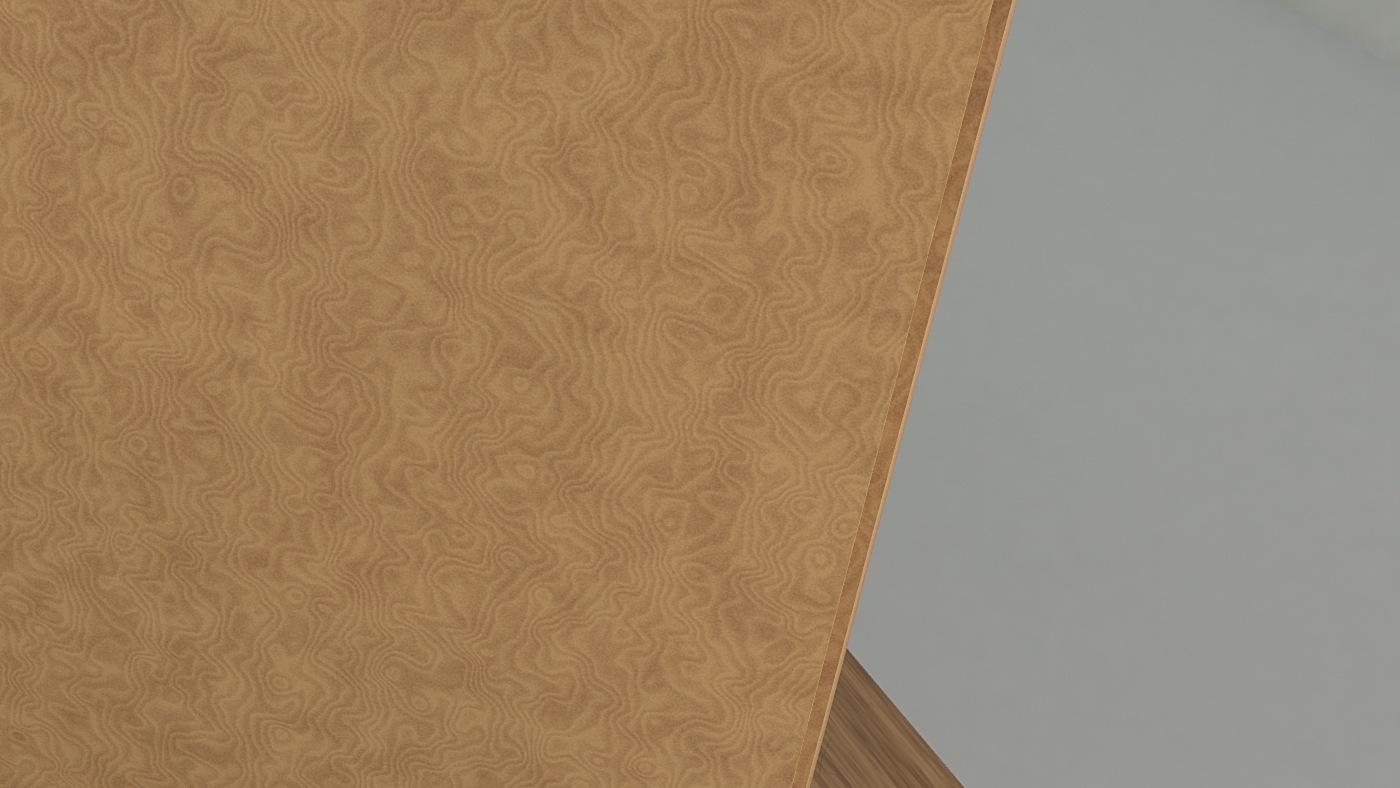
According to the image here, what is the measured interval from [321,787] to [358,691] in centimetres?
4.2

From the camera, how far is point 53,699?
636 millimetres

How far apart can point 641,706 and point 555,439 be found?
0.08 meters

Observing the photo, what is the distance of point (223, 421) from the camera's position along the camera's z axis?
0.56 metres

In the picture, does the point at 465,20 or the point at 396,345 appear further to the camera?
the point at 396,345

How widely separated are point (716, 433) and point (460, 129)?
0.09 meters

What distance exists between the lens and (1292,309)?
2830 mm

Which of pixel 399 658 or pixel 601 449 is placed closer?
pixel 601 449

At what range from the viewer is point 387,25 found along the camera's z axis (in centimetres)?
47.8

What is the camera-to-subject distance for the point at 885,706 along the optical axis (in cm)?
109.9

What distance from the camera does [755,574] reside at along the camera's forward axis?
0.55 metres

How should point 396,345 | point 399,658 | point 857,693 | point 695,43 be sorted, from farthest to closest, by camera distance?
1. point 857,693
2. point 399,658
3. point 396,345
4. point 695,43

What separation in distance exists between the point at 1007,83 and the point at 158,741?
2.60 meters

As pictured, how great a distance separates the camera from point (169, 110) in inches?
19.87

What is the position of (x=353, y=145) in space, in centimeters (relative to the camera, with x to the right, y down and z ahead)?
(-7.3, -5.3, 49.9)

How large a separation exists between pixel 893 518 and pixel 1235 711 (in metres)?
0.40

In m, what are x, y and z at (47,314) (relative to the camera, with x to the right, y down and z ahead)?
(-0.152, -0.019, 0.550)

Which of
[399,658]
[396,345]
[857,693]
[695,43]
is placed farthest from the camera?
[857,693]

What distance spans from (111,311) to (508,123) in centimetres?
11.8

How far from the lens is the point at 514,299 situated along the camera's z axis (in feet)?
1.69

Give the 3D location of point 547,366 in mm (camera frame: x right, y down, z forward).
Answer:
(-34, -6, 524)

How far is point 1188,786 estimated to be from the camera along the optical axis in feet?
7.28

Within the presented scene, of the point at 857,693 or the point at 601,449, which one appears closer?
the point at 601,449
